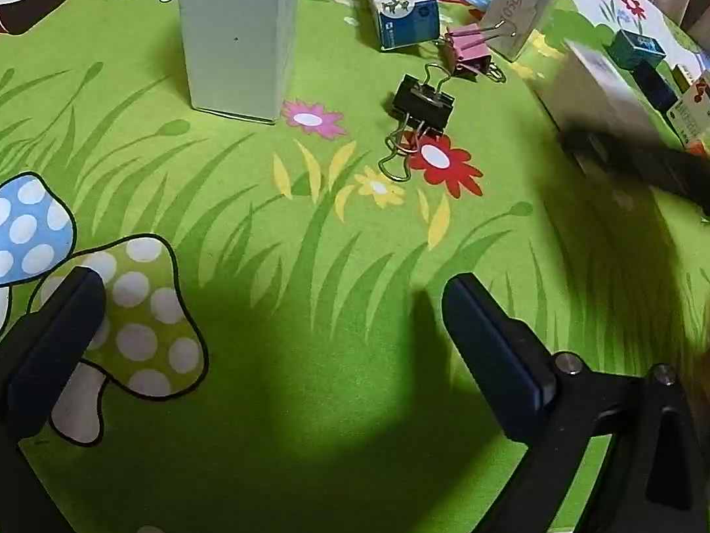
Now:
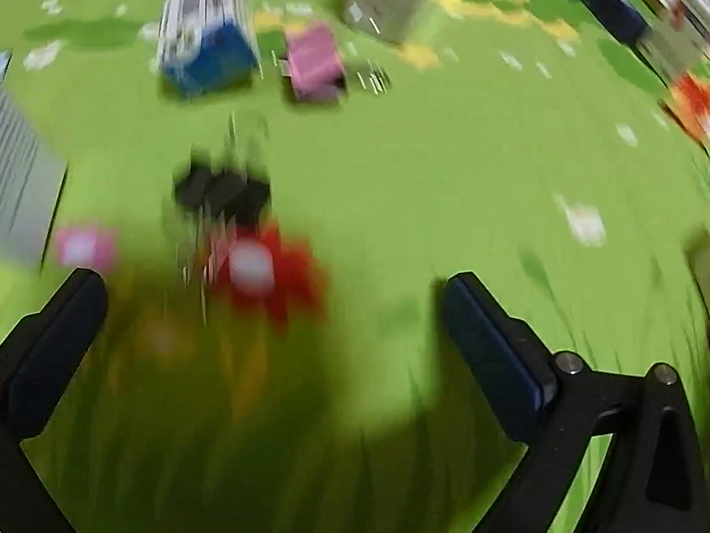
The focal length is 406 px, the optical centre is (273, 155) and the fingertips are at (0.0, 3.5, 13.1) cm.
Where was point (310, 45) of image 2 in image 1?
[467, 38]
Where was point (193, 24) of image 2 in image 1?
out of view
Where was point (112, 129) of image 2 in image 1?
[324, 51]
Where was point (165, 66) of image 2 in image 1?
[382, 18]
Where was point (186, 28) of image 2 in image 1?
out of view
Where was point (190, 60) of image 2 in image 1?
[400, 19]
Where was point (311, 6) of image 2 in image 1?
[451, 18]
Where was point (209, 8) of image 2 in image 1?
out of view
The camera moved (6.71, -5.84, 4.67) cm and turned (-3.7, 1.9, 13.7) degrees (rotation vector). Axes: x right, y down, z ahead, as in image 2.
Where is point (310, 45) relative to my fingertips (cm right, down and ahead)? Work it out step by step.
Match in image 1: (467, 38)
Lens distortion: too large to triangulate
Estimated depth ≈ 15.2 cm
Right of the camera = (x - centre x) × depth / focal length = (310 - 273) × 15.2 / 406 = 1.4 cm
Down from the camera = (y - centre y) × depth / focal length = (45 - 155) × 15.2 / 406 = -4.1 cm
From the fingertips = (right, down, depth) - fingertips = (1.4, -4.1, 15.2) - (0.0, 3.5, 13.1) = (1.4, -7.6, 2.1) cm
Would closing now pinch that exact spot? no
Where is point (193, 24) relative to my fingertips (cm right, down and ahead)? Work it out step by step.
Match in image 1: out of view, so can't triangulate
Estimated depth ≈ 13.8 cm
Right of the camera ≈ -2.8 cm
Down from the camera ≈ -4.7 cm
From the fingertips = (right, down, depth) - fingertips = (-2.8, -4.7, 13.8) - (0.0, 3.5, 13.1) = (-2.8, -8.2, 0.7) cm
Would closing now pinch that exact spot? no
